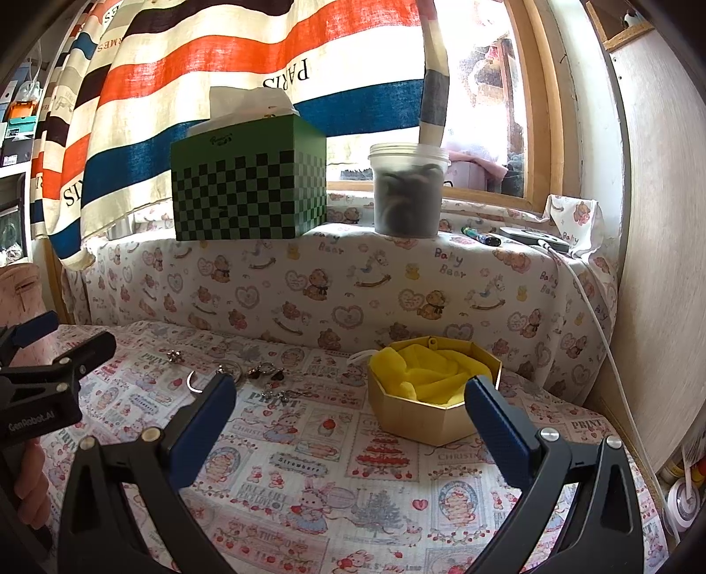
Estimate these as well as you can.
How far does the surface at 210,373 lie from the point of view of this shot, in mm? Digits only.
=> 272
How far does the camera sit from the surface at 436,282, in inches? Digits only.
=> 10.9
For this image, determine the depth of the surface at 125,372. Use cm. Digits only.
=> 23.7
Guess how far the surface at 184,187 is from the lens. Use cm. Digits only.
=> 26.2
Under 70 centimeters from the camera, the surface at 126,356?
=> Yes.
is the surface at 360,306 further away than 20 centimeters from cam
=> Yes.
